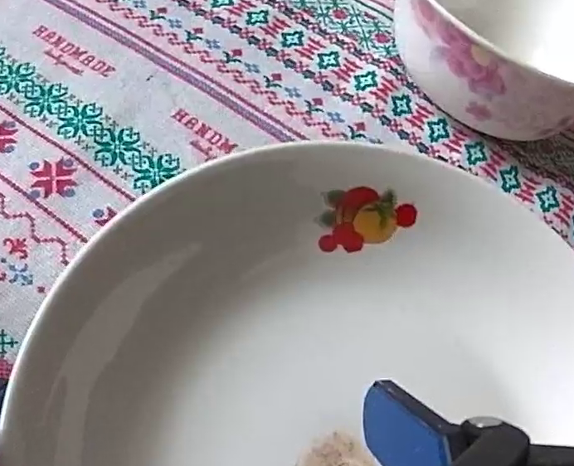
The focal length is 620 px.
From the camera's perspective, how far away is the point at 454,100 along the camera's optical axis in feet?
0.736

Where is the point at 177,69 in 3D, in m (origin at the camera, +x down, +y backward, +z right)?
(-0.062, -0.226, -0.040)

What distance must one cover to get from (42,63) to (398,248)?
0.145 metres

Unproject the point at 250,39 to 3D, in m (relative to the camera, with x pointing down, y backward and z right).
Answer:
(-0.079, -0.244, -0.014)

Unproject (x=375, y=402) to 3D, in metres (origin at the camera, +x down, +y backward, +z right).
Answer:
(0.038, -0.136, 0.021)

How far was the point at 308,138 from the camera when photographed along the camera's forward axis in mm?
222

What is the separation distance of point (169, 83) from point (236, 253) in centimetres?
8.6

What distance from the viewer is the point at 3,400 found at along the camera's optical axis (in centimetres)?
11.7

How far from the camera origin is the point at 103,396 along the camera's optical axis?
0.138 metres

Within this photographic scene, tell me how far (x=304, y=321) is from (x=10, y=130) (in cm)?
11.8

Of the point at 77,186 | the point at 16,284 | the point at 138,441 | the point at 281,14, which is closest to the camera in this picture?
the point at 138,441

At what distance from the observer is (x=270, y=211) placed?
170 mm

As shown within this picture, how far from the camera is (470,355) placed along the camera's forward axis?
178 mm

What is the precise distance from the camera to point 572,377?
6.64 inches

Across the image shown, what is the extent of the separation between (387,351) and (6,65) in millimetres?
169

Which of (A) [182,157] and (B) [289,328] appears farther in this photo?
(A) [182,157]

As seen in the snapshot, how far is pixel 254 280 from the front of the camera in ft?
0.558

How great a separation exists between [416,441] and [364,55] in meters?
0.180

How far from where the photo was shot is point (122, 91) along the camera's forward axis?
214 mm

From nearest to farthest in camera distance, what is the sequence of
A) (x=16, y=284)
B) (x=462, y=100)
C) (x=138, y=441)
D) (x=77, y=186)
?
(x=138, y=441), (x=16, y=284), (x=77, y=186), (x=462, y=100)

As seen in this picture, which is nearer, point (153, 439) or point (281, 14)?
point (153, 439)

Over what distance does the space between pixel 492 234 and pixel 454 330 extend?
0.101ft

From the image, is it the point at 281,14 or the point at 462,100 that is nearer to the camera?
the point at 462,100
